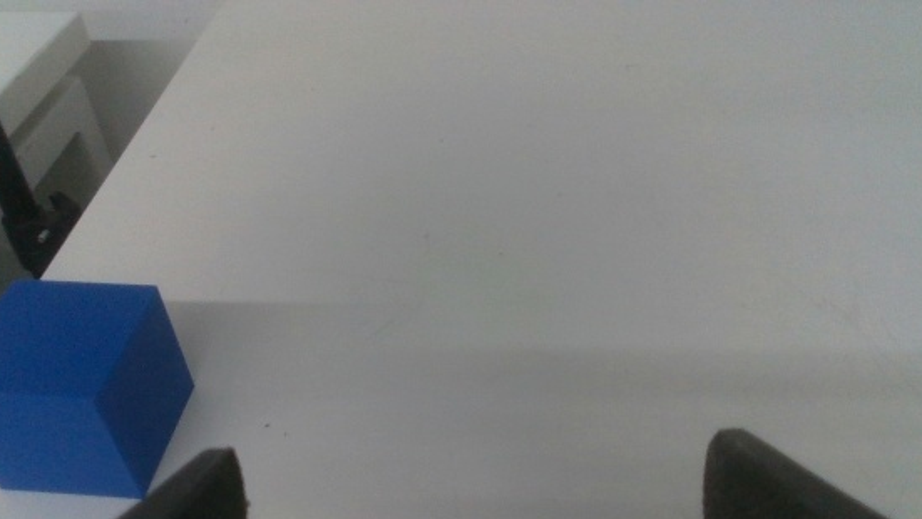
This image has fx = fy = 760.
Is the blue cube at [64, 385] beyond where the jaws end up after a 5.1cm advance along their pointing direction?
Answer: yes
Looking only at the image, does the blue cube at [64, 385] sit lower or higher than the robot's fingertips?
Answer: higher
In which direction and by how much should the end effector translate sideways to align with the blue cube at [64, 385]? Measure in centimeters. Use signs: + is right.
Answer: -11.4
